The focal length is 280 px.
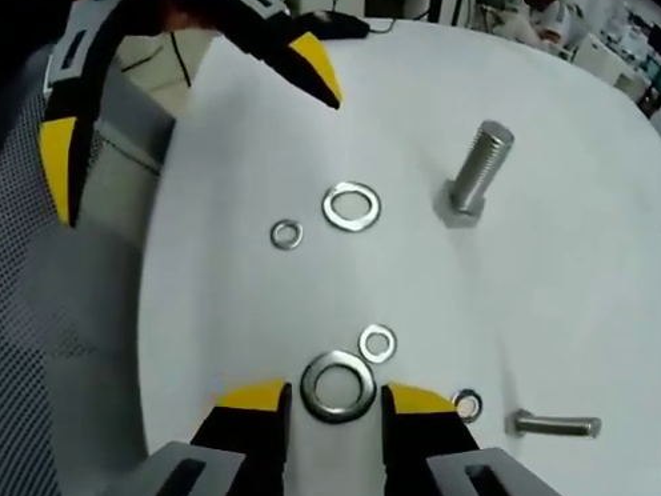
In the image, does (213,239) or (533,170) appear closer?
(213,239)

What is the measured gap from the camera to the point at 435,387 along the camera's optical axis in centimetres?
12.1

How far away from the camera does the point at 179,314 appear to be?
0.14 m

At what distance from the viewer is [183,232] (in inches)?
6.50

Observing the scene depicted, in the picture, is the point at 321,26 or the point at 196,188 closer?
the point at 196,188

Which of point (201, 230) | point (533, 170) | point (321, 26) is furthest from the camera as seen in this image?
point (321, 26)

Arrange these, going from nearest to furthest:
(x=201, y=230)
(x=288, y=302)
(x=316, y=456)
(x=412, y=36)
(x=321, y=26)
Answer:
(x=316, y=456) → (x=288, y=302) → (x=201, y=230) → (x=321, y=26) → (x=412, y=36)

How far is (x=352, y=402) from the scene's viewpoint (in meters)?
0.12

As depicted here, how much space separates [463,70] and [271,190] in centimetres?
28.3

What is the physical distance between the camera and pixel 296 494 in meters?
0.10

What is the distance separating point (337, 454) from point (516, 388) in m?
0.10

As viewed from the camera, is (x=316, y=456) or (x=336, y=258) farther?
(x=336, y=258)

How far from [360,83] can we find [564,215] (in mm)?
216

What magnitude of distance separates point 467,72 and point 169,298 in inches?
14.69

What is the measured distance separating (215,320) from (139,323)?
0.05 metres

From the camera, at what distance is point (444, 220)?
0.17m

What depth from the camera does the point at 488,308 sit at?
0.14 metres

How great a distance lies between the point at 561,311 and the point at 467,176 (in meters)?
0.11

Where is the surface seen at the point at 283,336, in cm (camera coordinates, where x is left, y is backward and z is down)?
(2.4, -13.5, 4.4)

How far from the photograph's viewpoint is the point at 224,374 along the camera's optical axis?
12.6 centimetres

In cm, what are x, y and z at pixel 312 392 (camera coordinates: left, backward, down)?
(0.8, -12.1, 6.8)

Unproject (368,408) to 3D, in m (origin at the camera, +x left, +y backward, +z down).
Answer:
(-0.018, -0.118, 0.076)

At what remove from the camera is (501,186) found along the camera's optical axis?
7.06 inches
